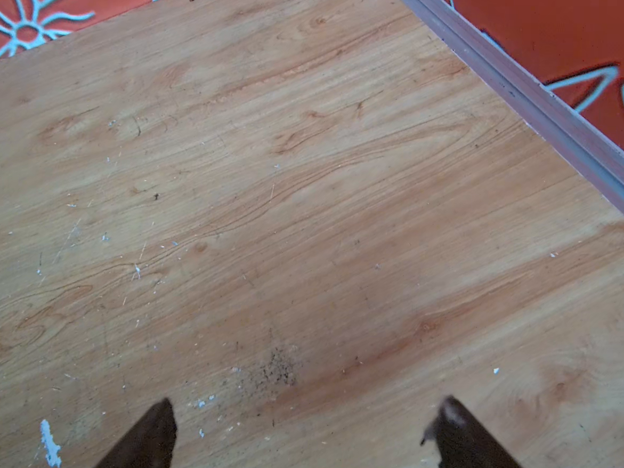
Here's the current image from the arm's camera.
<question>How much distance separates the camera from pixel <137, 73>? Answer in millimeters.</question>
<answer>Roughly 360 millimeters from the viewpoint.</answer>
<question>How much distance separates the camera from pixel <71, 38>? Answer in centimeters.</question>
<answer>It's about 40.3 centimeters away.</answer>
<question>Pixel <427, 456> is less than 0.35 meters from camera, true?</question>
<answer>Yes.</answer>
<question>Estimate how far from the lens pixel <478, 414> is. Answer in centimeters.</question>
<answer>Looks like 19.4 centimeters.</answer>
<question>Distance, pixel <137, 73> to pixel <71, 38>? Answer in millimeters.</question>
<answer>My estimate is 124 millimeters.</answer>
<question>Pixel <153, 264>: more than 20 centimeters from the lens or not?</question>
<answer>Yes.</answer>
